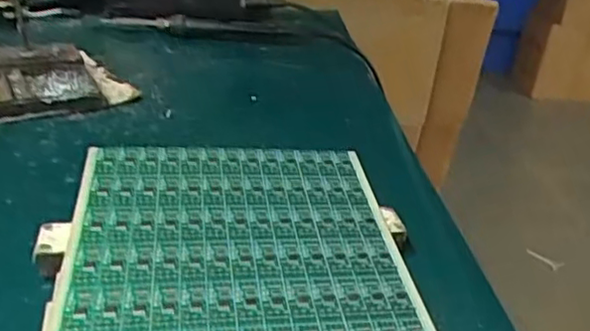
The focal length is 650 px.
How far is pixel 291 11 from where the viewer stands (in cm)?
74.6

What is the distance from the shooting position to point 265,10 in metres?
0.743

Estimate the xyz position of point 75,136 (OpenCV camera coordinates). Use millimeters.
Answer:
(-161, -21, 498)

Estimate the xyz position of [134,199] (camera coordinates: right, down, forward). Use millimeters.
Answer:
(-88, 19, 366)

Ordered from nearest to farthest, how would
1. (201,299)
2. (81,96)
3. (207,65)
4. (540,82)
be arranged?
(201,299) < (81,96) < (207,65) < (540,82)

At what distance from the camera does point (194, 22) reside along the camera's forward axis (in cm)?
72.9

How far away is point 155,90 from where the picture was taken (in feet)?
1.908

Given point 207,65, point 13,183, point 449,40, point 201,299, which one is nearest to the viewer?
point 201,299

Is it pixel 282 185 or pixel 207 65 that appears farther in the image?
pixel 207 65

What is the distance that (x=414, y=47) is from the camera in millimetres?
969

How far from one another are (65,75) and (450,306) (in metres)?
0.383

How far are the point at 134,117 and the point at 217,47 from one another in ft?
0.664

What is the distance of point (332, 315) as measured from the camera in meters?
0.294

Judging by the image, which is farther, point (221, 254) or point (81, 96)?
point (81, 96)

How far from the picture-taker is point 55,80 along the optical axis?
55.5cm

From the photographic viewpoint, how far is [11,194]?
16.57 inches

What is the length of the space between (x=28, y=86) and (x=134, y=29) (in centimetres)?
20.5

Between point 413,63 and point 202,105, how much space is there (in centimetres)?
53.2

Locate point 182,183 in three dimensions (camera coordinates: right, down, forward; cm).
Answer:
(-6.5, 1.1, 38.4)

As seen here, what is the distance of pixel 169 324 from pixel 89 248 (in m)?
0.068

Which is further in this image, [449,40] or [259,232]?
[449,40]

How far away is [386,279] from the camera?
320 millimetres

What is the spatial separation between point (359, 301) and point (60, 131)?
298 mm
